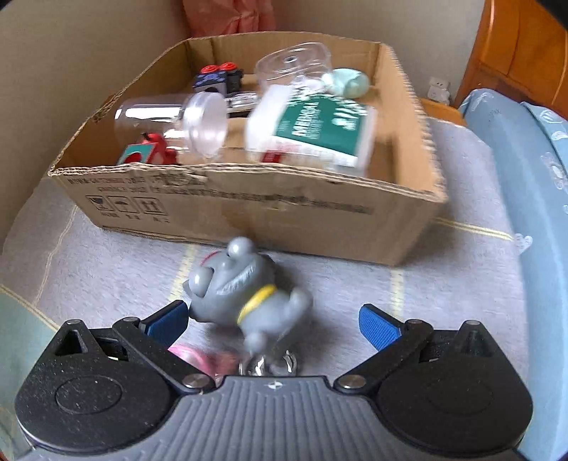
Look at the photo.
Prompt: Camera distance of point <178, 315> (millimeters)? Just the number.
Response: 118

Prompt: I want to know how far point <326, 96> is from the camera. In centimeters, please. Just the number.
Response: 17.1

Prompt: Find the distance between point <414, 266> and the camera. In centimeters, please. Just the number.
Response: 17.1

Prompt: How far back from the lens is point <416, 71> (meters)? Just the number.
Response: 0.756

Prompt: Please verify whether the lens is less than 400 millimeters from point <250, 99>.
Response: yep

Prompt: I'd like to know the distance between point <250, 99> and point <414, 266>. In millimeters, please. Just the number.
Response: 209

